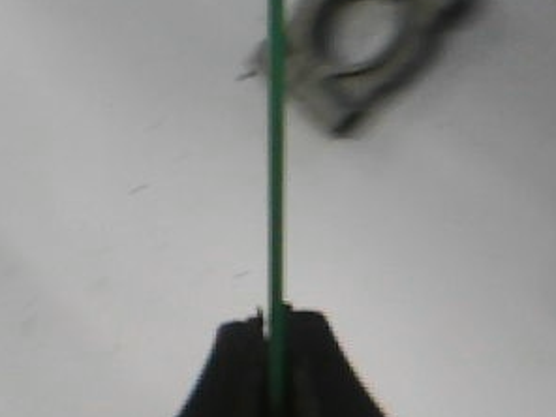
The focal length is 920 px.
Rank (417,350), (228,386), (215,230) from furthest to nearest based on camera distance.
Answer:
(215,230)
(417,350)
(228,386)

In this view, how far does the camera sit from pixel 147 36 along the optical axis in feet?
0.99

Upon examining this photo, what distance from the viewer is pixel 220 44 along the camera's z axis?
0.29m

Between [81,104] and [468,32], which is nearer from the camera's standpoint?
[468,32]

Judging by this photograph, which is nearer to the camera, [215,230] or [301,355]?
[301,355]

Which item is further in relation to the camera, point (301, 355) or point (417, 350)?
point (417, 350)

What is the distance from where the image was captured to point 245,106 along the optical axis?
0.28m

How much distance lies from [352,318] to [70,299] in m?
0.10

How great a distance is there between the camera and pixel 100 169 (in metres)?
0.30

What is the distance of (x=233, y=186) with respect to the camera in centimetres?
28.1

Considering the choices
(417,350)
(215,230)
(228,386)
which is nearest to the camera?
(228,386)

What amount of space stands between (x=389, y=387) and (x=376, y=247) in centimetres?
3.8

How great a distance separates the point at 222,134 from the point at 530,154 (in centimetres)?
9.3

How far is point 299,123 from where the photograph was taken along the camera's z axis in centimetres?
27.5

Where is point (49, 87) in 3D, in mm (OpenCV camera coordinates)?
(-79, -42, 316)

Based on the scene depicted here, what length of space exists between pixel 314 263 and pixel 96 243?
0.08m

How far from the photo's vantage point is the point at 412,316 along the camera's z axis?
0.25 m

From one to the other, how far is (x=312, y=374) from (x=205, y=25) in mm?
213

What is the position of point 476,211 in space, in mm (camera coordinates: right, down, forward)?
(53, 1, 250)

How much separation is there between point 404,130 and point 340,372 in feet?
0.56

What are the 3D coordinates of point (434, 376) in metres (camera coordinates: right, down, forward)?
(0.041, 0.044, 0.248)

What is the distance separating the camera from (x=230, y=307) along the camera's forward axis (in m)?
0.28

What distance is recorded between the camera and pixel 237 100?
0.28m
